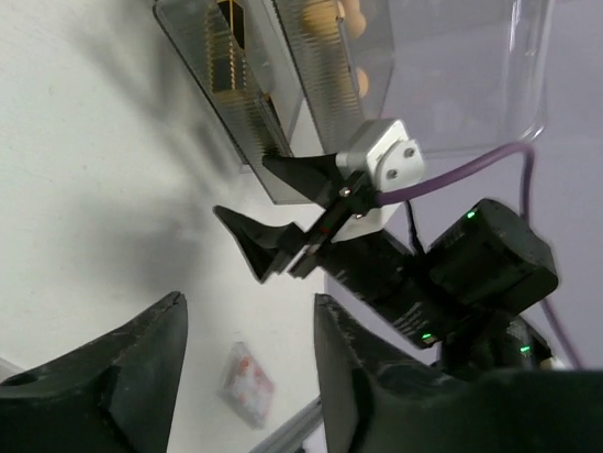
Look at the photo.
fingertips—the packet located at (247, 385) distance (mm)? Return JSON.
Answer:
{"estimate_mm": 411}
